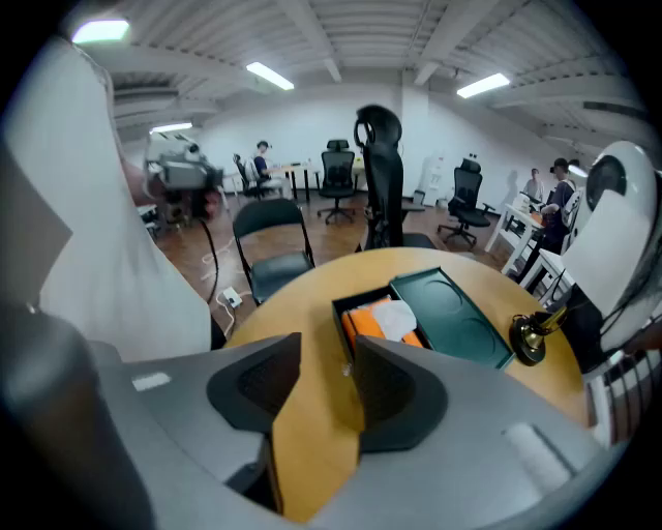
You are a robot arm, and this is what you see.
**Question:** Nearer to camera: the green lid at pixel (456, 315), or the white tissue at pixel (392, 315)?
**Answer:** The white tissue sits closer.

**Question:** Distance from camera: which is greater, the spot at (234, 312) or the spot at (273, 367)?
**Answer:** Farther: the spot at (234, 312)

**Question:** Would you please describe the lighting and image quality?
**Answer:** Bright indoor lighting, with strong fisheye distortion, dark corners and slight softness.

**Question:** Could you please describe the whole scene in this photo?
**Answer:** A gripper with dark jaws is positioned over a round, wood-coloured table that holds an open box with orange and white contents, a green lid or tray, and a brass-coloured object. Behind the table is a white-walled room with several black chairs, some desks and a few people sitting. A white curtain or sheet hangs on the left, and other equipment stands on both sides.

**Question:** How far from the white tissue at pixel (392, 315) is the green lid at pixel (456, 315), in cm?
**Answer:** 15 cm

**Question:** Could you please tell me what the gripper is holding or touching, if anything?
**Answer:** It doesn't appear to be holding anything.

